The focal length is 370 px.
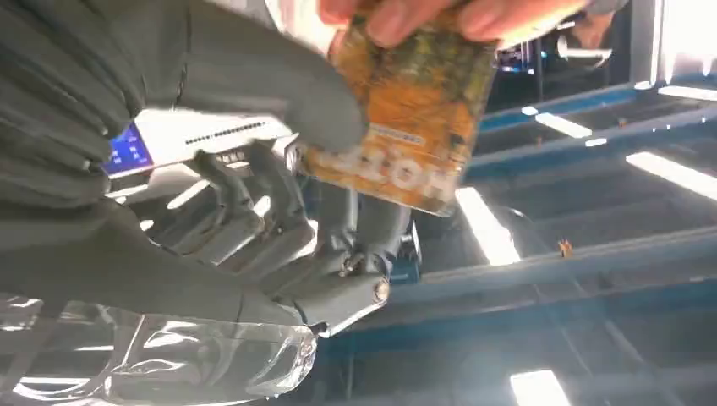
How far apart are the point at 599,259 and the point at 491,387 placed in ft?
3.381

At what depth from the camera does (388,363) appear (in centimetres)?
234.1

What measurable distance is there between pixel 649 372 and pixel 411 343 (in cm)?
127.6

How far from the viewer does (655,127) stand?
12.008ft

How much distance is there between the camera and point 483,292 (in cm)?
251.9

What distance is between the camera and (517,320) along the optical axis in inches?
89.25

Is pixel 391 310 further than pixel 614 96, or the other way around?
pixel 614 96

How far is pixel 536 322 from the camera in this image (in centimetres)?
225.8

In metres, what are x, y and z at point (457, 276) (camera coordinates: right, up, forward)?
(0.662, -0.479, 2.481)

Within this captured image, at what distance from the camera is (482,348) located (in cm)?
224.8

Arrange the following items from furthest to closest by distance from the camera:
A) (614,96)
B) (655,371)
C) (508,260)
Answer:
(614,96), (508,260), (655,371)

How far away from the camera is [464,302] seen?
100.17 inches

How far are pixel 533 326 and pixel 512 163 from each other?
2325 millimetres

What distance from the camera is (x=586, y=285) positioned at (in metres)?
2.358

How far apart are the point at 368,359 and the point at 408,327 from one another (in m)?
0.348

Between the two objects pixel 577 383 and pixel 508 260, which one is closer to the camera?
pixel 577 383

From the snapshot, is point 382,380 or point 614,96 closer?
point 382,380

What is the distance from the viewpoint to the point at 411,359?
7.608 feet

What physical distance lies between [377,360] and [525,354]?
90.2 centimetres

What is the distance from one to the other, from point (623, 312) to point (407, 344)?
4.280 ft

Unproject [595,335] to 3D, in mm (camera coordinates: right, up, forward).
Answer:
(1380, -759, 2118)

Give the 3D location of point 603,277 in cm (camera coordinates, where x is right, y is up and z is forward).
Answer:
(154.7, -45.3, 230.1)

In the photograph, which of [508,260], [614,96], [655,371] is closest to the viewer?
[655,371]
